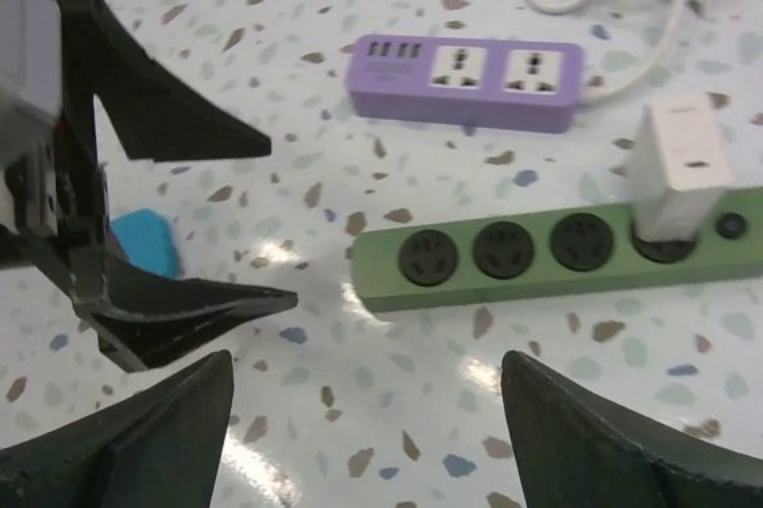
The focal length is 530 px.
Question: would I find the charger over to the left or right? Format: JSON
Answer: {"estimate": "right"}

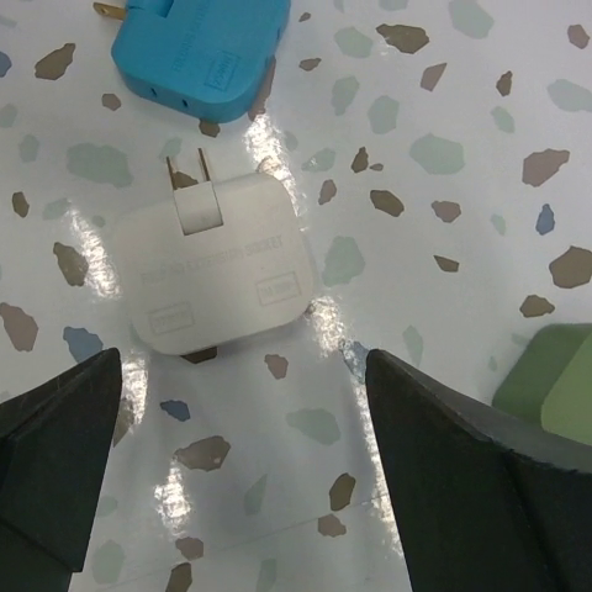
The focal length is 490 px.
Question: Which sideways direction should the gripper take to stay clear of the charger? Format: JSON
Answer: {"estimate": "right"}

